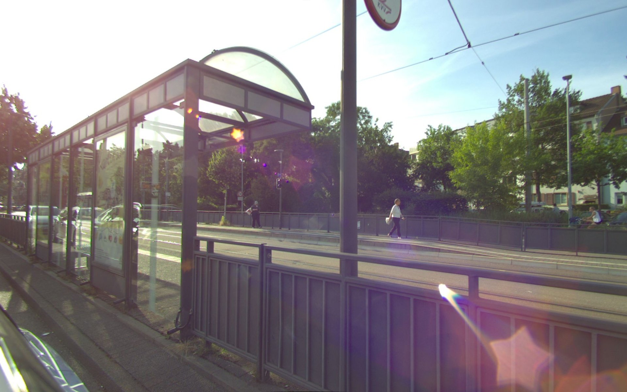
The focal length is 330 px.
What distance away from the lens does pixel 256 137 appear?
511 centimetres

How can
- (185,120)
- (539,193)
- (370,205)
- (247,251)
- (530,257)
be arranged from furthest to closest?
(539,193) → (370,205) → (247,251) → (530,257) → (185,120)

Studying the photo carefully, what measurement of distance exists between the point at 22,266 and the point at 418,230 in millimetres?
12671

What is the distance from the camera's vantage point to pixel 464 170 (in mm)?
25358

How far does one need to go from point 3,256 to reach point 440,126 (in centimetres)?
3279

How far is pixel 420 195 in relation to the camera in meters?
27.7

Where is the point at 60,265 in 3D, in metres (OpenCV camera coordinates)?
(-5.26, 1.46, 6.91)

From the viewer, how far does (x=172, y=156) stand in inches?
279

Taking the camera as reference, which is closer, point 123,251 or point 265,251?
point 123,251

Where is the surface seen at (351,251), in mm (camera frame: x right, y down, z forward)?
(1568, 1987, 11844)

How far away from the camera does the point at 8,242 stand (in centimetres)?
1033

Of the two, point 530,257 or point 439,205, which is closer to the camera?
point 530,257

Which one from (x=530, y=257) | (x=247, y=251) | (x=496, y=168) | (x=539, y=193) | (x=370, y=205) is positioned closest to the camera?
(x=530, y=257)

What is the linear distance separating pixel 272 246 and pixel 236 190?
26.6 m

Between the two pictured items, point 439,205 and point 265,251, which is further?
point 439,205

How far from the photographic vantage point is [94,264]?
271 inches

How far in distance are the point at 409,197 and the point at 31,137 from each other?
80.0 ft

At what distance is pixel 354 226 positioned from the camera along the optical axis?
15.7m

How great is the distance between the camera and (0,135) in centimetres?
1318

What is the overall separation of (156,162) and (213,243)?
36.5ft

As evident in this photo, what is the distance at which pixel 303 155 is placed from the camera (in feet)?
95.7

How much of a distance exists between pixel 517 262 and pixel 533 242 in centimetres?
293

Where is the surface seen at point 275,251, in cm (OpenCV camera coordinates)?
(-121, 196, 1171)
